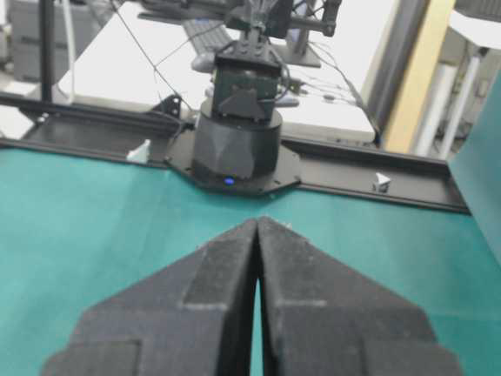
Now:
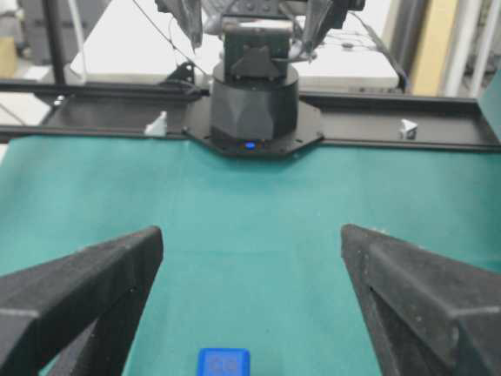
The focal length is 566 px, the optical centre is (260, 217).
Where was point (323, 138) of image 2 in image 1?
[300, 182]
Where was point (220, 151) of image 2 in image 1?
[199, 184]
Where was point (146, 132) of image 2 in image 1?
[128, 158]
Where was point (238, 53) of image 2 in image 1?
[227, 92]
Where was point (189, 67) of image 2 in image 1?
[176, 100]
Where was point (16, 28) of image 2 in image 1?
[1, 42]
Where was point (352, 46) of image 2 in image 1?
[333, 98]
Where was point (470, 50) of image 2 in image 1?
[442, 115]
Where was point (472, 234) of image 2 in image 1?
[435, 288]
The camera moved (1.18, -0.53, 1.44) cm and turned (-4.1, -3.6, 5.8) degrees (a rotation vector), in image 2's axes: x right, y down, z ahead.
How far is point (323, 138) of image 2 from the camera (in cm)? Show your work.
In image 1: (300, 182)
Lens distortion: small
Corrected for the turn = (300, 182) rotated by (4.1, 3.6, -5.8) degrees = (330, 135)
Shift in x = 330 − 323 = 7 px, too small to triangulate
Depth by eye ≈ 75.7 cm
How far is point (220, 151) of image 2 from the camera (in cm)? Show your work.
In image 1: (199, 184)
Lens distortion: small
Corrected for the turn = (199, 184) rotated by (4.1, 3.6, -5.8) degrees = (229, 148)
Shift in x = 229 − 220 = 9 px, too small to triangulate
Depth by eye ≈ 71.5 cm
